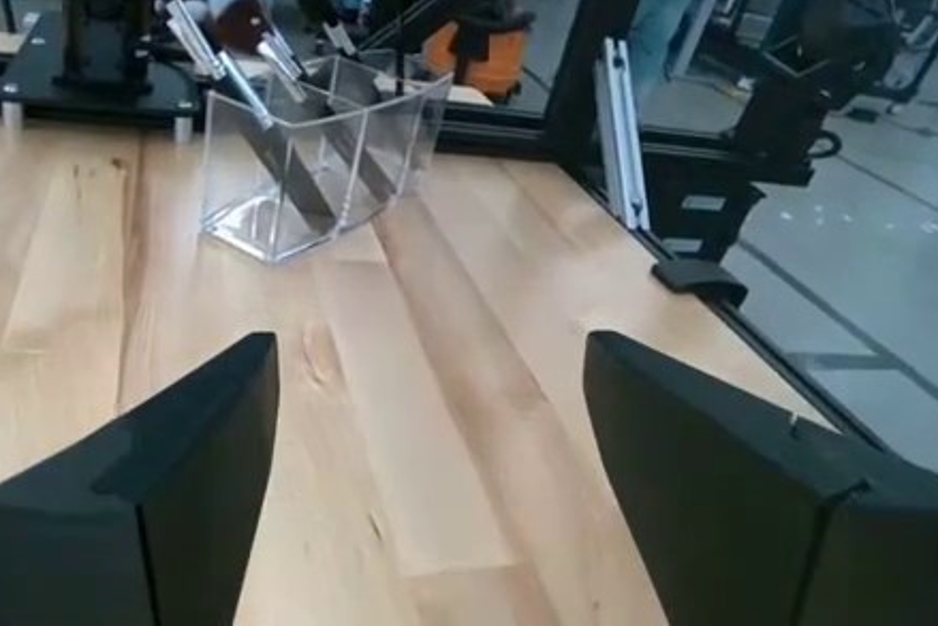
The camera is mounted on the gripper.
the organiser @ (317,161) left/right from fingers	Left: 4 cm.
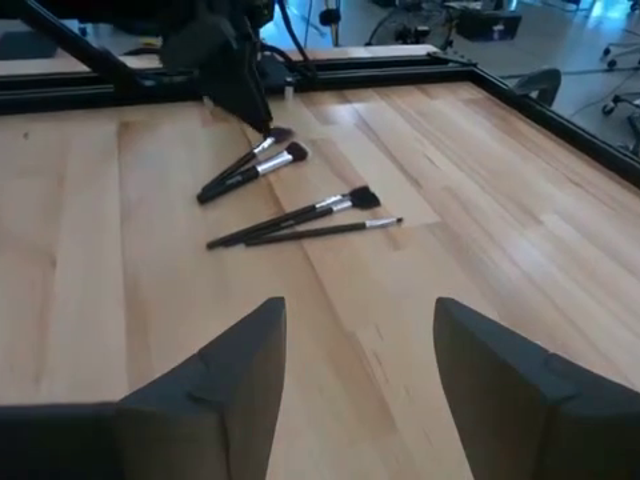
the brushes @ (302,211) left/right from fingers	Left: 3 cm.
